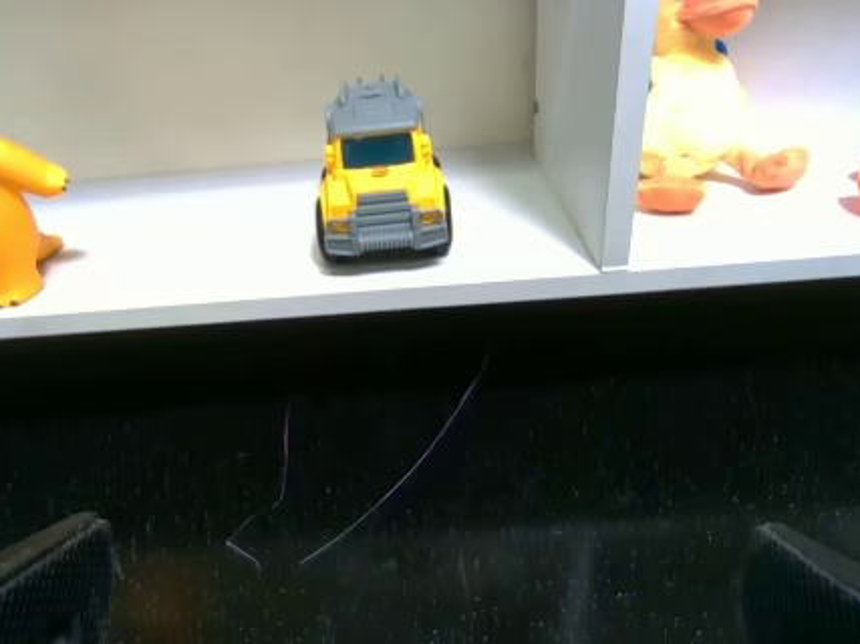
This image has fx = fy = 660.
1. I need the length of the toy at pixel (385, 194). Reply in plain English.
It's about 7.2 centimeters long.
2. Planning a pinch grasp on the toy at pixel (385, 194): how wide is it? Reply in plain English.
That'd be about 5.0 centimeters.
